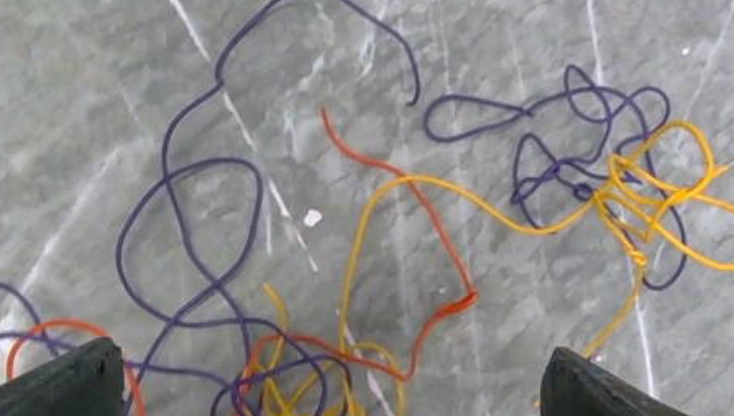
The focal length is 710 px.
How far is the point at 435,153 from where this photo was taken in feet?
1.002

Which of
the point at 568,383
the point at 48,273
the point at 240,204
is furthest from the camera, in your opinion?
the point at 240,204

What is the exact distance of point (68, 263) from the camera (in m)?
0.260

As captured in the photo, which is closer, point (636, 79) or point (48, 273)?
point (48, 273)

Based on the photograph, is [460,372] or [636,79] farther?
[636,79]

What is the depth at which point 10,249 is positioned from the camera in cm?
25.7

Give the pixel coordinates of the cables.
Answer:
(298, 410)

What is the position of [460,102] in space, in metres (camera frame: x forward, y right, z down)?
(0.314, 0.040, -0.045)

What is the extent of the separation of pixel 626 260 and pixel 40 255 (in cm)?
24.2

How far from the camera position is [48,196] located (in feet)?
0.867

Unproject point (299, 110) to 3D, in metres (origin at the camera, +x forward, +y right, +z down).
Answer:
(0.296, -0.028, -0.039)

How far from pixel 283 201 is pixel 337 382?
7.5 centimetres

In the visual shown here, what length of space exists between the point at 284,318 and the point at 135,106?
0.101m

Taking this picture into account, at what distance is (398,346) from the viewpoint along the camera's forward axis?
0.924 feet

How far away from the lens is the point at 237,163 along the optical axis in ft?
0.932

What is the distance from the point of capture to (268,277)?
27.6 centimetres

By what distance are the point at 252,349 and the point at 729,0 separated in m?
0.290

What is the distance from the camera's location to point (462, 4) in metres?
0.326
